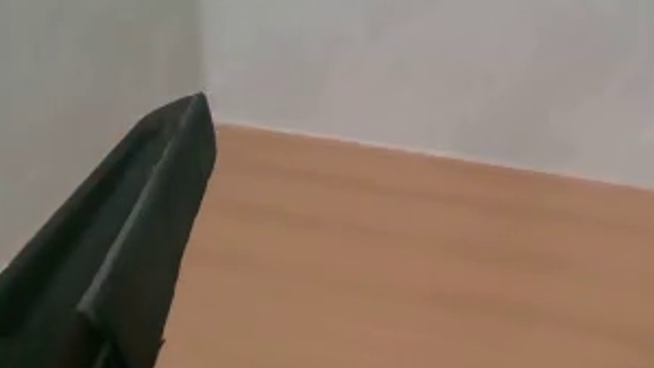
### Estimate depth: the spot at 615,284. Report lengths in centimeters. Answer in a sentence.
From where the picture was taken, the spot at 615,284 is about 75.2 cm away.

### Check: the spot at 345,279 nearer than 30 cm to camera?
Nope

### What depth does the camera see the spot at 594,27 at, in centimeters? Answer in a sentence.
The estimated depth of the spot at 594,27 from the camera is 87.1 cm.

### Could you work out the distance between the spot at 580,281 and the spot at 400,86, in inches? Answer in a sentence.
Taking depth into account, the spot at 580,281 and the spot at 400,86 are 15.4 in apart.

